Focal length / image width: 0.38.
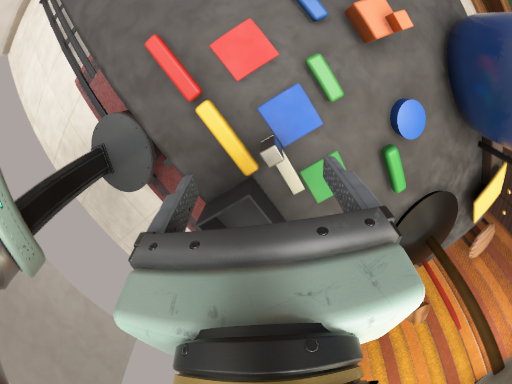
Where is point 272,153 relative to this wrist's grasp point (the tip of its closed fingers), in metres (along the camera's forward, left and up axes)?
(0.032, -0.014, 0.025)

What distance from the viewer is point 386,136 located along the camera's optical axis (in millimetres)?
222

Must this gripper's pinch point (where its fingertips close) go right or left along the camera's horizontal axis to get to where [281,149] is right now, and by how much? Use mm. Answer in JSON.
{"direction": "right", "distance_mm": 27}

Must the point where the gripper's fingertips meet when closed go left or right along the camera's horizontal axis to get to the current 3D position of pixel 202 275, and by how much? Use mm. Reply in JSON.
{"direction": "left", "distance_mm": 21}

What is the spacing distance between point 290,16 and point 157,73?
180 mm

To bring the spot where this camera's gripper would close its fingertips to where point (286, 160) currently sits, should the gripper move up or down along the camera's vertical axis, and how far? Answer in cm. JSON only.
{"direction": "up", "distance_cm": 2.6}

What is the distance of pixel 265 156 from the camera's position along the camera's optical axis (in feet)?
0.647

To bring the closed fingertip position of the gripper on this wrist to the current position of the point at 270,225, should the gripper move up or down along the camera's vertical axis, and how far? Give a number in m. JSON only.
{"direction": "down", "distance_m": 0.028}

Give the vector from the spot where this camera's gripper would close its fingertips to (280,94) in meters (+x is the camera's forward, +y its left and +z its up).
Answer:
(0.043, -0.026, 0.100)

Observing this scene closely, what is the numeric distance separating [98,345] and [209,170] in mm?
4900

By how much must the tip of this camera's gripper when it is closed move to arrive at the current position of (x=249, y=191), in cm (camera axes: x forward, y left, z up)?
(6.1, 1.0, -1.4)

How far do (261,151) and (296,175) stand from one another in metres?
0.077

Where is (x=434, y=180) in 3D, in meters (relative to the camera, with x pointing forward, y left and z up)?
(0.246, -0.323, 0.021)

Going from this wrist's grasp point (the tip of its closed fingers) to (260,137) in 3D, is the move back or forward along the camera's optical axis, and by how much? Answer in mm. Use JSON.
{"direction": "forward", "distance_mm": 75}

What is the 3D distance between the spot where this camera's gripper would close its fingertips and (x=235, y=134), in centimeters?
9.1

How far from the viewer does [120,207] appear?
123.3 centimetres

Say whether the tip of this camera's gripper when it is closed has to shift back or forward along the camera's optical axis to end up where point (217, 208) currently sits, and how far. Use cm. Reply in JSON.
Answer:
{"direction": "forward", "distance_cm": 8.0}

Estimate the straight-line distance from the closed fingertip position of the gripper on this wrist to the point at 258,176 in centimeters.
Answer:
10.2

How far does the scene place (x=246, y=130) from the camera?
234 millimetres

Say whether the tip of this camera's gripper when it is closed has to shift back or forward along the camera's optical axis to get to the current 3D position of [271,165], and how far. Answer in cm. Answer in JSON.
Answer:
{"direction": "forward", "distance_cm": 3.8}
